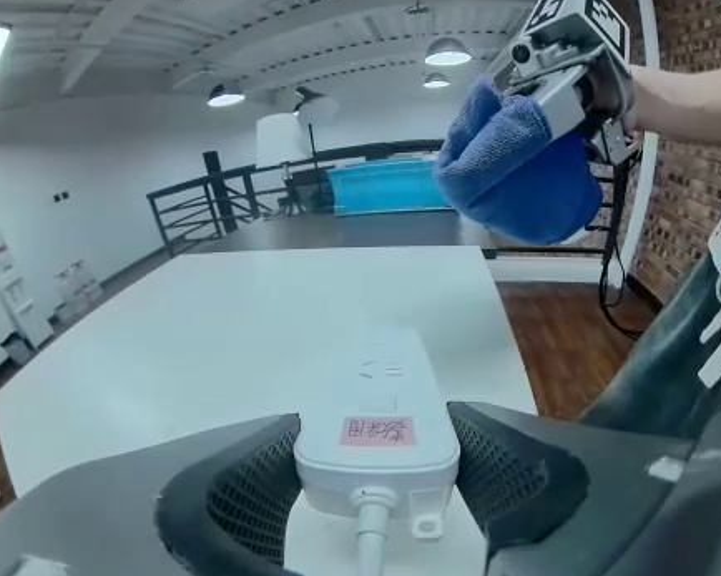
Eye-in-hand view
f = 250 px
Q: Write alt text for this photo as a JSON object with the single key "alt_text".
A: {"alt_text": "Gripper jaws hold a white power strip over a white table while another gripper holds a blue cloth at the upper right."}
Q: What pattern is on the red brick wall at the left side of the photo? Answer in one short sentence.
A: The brick wall is on the right side; the wall on the left is plain and white.
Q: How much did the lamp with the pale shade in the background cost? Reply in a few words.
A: Can't tell from the photo.
Q: Find the distance between the strip seen at (376, 420) and the camera. Tell me briefly.
A: The strip seen at (376, 420) sits about 8.5 centimetres away.
